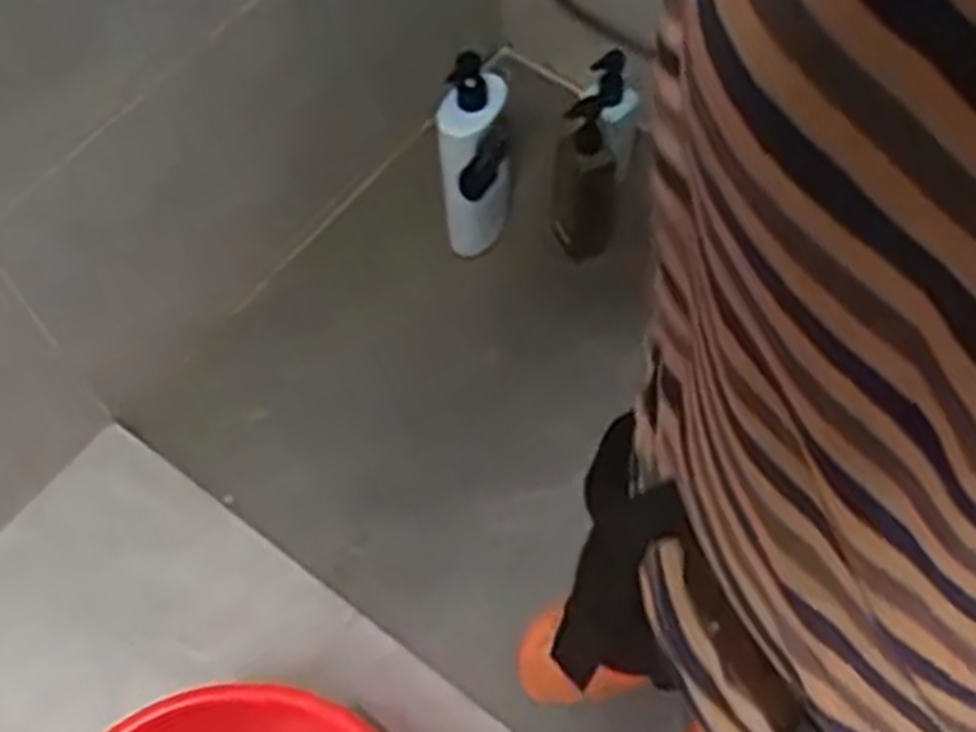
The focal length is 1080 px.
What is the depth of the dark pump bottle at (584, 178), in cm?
134.2
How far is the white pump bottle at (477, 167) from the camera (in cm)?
133.2
